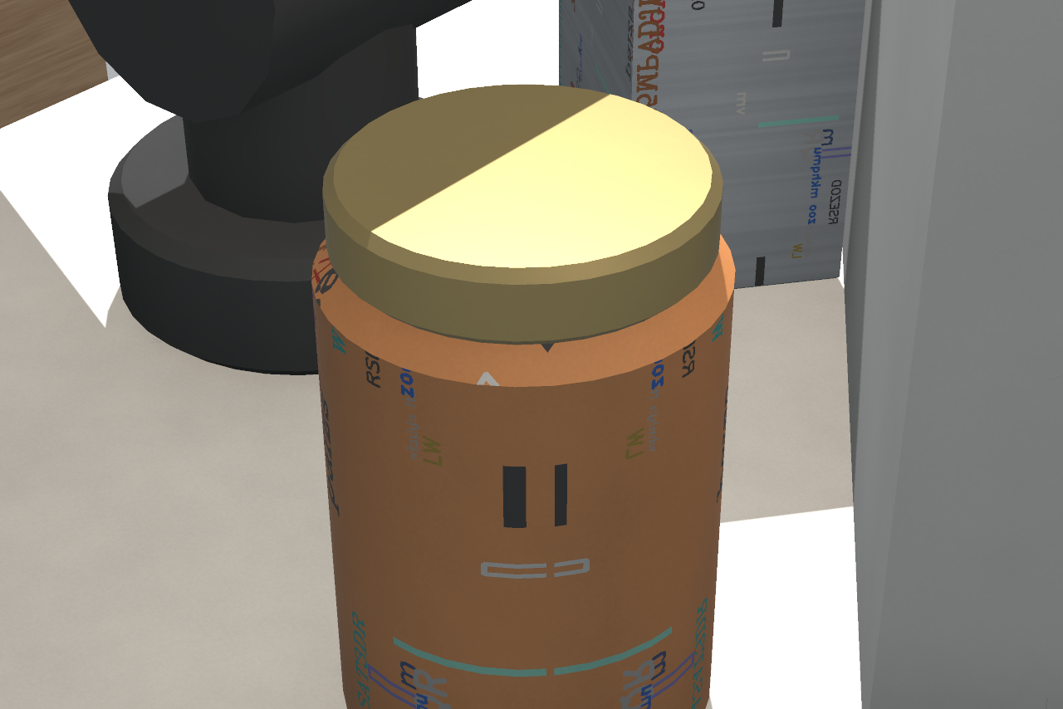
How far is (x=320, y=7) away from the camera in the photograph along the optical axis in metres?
0.467

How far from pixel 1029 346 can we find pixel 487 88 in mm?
111

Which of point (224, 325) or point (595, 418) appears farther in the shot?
point (224, 325)

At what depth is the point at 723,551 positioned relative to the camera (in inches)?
18.23

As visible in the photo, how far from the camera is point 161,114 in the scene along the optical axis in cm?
64.4

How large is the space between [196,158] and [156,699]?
0.160 metres

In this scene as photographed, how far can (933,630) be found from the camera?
388mm

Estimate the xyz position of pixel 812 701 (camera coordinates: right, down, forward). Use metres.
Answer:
(0.059, 0.072, 0.422)

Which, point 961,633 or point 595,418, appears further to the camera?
point 961,633

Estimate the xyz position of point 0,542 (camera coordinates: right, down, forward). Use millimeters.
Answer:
(-123, 43, 467)

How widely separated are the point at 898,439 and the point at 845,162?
182 millimetres

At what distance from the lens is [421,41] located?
0.689m

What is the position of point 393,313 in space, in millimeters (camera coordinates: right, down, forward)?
(-23, -7, 339)

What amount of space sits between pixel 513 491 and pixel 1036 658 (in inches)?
4.51

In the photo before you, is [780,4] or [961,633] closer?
[961,633]

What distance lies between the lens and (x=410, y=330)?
34.1 cm

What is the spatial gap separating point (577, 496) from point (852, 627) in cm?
11.7

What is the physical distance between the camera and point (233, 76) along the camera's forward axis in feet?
1.558

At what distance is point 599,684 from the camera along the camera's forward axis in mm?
375

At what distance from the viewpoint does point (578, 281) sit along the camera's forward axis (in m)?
0.328

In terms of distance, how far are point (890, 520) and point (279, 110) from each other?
20.0cm

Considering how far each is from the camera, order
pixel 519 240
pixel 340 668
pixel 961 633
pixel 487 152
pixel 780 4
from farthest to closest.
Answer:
pixel 780 4 > pixel 340 668 > pixel 961 633 > pixel 487 152 > pixel 519 240

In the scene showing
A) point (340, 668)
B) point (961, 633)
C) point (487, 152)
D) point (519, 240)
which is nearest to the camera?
point (519, 240)
